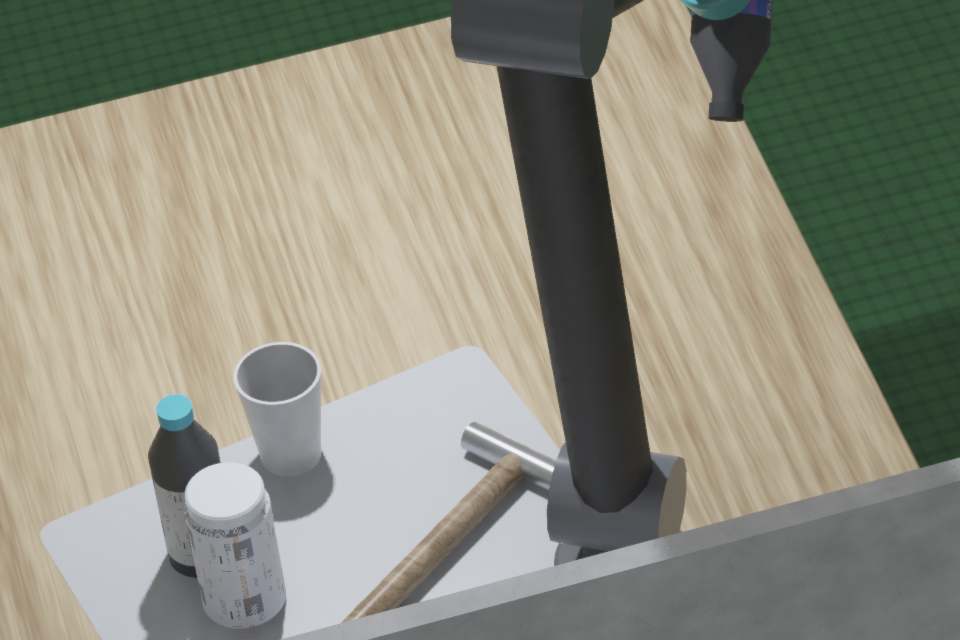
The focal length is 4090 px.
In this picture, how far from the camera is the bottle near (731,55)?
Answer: Roughly 11.4 ft from the viewpoint.
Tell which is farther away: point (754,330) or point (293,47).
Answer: Point (293,47), it's more distant.
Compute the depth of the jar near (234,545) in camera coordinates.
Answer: Depth: 11.0 ft.
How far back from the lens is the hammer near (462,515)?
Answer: Depth: 11.4 ft.
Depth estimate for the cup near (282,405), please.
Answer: That's 11.5 ft.
